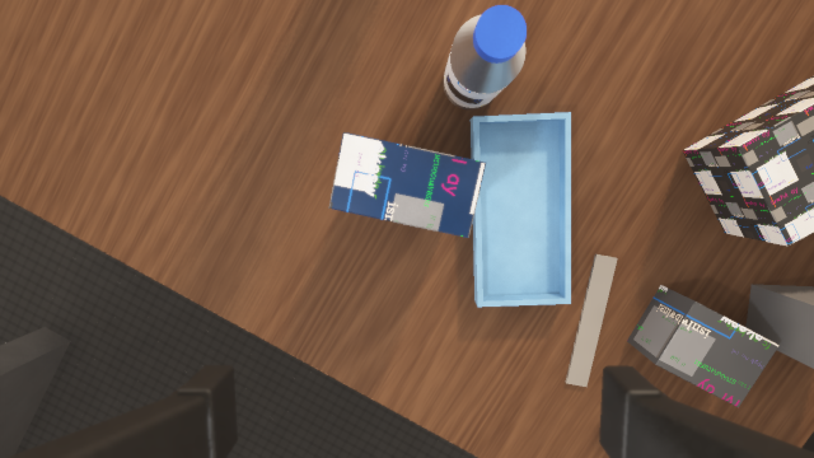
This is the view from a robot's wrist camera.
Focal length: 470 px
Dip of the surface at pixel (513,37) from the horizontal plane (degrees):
0 deg
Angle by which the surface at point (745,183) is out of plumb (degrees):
0 deg
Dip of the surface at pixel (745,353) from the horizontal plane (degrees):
0 deg
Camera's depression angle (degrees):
83 deg
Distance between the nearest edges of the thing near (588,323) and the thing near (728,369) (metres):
0.03m
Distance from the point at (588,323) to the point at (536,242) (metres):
0.10m
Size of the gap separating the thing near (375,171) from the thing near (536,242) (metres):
0.01m
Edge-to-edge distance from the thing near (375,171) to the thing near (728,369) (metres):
0.21m
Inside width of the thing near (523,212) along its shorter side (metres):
0.08m
